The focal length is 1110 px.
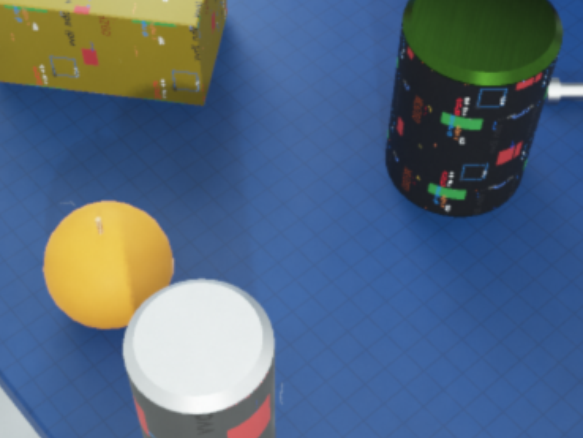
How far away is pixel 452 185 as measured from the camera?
553mm

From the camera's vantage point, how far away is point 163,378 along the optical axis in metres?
0.376

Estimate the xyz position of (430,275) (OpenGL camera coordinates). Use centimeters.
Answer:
(7.0, -2.9, -55.8)

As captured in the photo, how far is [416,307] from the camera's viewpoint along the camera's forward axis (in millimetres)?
548

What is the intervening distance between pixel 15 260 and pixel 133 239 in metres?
0.089

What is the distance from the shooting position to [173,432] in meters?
0.390

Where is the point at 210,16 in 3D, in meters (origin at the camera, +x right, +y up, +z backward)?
(-0.044, 0.111, -0.607)

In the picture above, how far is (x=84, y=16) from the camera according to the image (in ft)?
1.888

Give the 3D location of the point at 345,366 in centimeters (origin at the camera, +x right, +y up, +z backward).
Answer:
(2.6, -7.0, -52.9)

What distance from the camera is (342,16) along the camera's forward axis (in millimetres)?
662

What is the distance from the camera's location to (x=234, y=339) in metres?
0.385

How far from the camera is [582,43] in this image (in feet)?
2.136

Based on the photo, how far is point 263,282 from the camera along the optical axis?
1.823ft

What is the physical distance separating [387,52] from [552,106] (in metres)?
0.099
